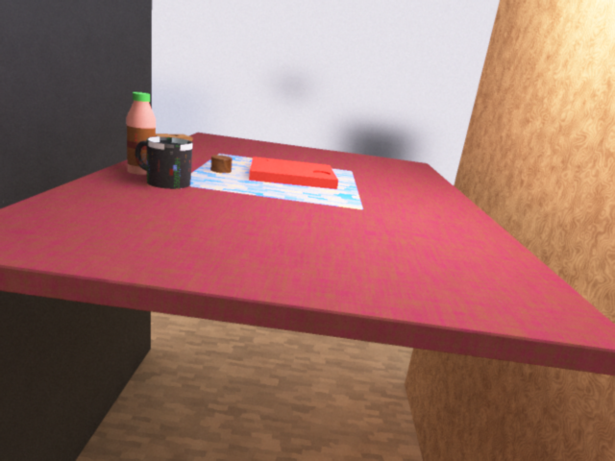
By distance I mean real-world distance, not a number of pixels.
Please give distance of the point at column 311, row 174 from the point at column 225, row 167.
~18.3 cm
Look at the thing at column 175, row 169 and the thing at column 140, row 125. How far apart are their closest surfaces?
~1.1 cm
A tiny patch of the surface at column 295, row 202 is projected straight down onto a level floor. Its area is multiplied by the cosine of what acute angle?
~0°
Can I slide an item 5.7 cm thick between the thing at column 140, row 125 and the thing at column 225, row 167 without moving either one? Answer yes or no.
yes
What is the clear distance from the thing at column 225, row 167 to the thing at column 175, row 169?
~10.3 cm
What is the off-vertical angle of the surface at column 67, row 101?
~0°
